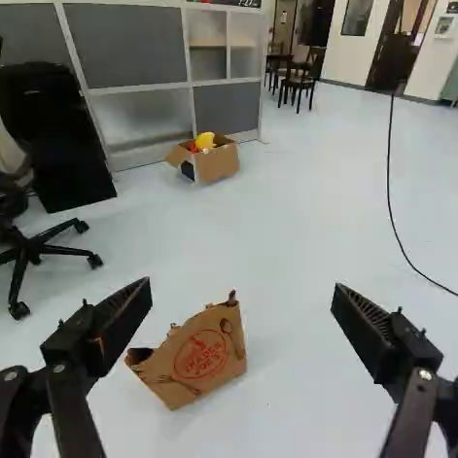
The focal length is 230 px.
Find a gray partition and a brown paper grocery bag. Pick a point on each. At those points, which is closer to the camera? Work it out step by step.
Gray partition: at (125, 45), depth ≈ 160.5 cm
Brown paper grocery bag: at (198, 360), depth ≈ 77.2 cm
Comparison: 77.2 < 160.5
Closer to the camera: brown paper grocery bag
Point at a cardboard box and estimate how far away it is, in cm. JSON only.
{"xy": [218, 163], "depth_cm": 196.8}
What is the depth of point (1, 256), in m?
1.17
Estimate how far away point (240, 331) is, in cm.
79.4
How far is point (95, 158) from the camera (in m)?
1.57
